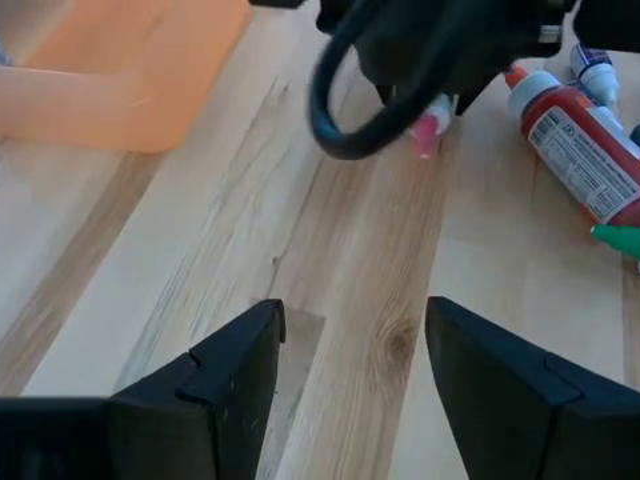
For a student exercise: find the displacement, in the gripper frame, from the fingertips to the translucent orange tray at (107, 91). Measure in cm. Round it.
left by 12, up by 5, forward by 15
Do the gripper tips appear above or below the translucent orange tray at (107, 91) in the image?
below
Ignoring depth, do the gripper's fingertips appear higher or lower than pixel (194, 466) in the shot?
higher
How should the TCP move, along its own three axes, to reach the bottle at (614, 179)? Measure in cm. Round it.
right by 13, up by 2, forward by 10
